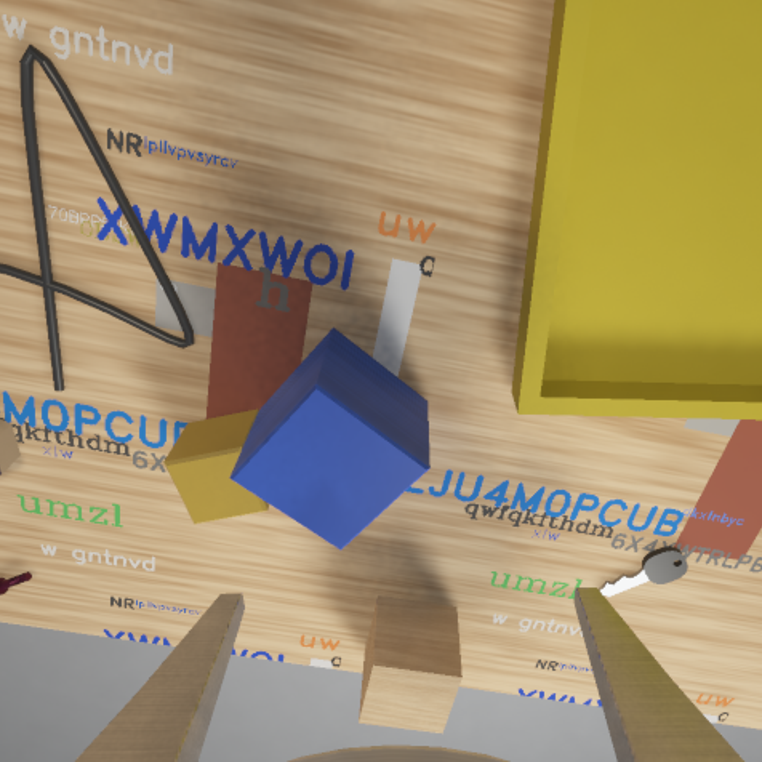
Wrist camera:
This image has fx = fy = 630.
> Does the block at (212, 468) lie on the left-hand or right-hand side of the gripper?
Left
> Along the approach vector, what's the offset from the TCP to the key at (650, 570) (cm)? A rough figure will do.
12 cm
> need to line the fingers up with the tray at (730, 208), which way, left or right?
Right
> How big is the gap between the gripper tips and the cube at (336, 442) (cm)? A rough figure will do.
8 cm
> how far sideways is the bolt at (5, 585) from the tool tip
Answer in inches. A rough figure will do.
7 in left
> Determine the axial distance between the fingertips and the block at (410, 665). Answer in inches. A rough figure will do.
4 in
